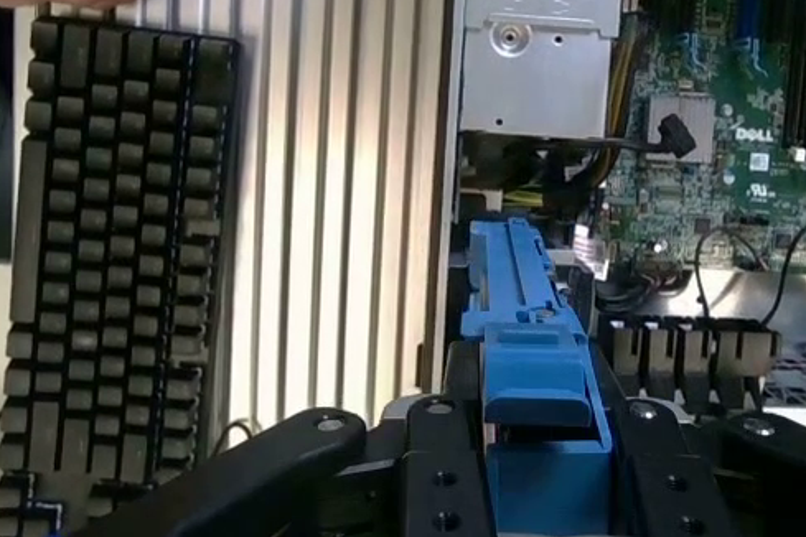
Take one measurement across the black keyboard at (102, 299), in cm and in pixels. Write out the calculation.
Real span ≈ 12.4 cm
Edge pixels: (11, 292), (217, 309)
Span in pixels = √((217 − 11)² + (309 − 292)²) = 207 px
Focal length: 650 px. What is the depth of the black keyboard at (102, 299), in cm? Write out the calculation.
Depth = focal length × real span / span in pixels = 650 × 12.4 / 207 = 38.9 cm
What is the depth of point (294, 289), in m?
0.449
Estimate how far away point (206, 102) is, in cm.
40.7
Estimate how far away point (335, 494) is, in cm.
9.7
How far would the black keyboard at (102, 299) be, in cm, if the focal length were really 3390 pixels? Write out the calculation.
Depth = focal length × real span / span in pixels = 3390 × 12.4 / 207 = 203.1 cm
